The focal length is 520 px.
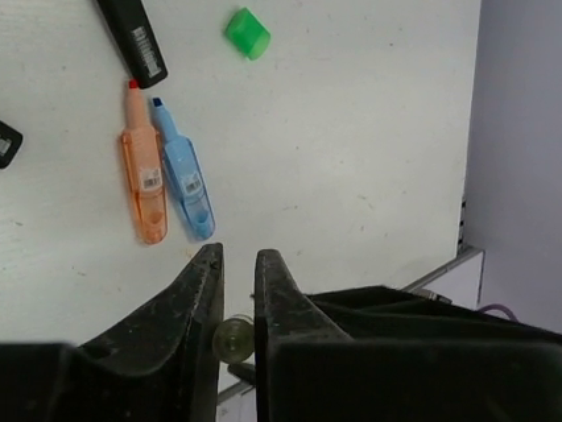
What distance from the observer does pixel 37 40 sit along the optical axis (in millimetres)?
294

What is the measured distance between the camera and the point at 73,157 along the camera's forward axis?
32.6 centimetres

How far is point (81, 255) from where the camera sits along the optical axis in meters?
0.35

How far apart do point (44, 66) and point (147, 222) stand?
123 millimetres

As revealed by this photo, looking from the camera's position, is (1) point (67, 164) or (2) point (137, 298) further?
(2) point (137, 298)

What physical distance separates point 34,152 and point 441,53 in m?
0.47

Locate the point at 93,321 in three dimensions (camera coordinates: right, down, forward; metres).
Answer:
(-0.134, 0.078, 0.364)

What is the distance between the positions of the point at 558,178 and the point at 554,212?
4.8 cm

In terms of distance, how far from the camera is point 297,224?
0.50m

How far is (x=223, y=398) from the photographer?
479 millimetres

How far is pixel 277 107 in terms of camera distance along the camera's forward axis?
0.44 m

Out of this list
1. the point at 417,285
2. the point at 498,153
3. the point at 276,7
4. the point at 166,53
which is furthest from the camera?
the point at 498,153

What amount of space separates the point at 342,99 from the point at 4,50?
1.006ft

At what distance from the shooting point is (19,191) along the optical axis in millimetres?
307

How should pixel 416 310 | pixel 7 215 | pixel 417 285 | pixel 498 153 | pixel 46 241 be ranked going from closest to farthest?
pixel 416 310, pixel 7 215, pixel 46 241, pixel 417 285, pixel 498 153

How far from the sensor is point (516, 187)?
0.74 m

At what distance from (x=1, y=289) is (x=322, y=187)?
299 millimetres

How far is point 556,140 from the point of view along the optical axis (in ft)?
2.24

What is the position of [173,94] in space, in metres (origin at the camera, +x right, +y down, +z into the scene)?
(-0.077, -0.084, 0.368)

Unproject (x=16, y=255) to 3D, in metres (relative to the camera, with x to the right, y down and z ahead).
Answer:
(-0.164, 0.028, 0.315)

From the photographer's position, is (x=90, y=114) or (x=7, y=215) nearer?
(x=7, y=215)

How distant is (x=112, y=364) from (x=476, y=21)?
2.264 ft

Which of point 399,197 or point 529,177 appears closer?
point 399,197
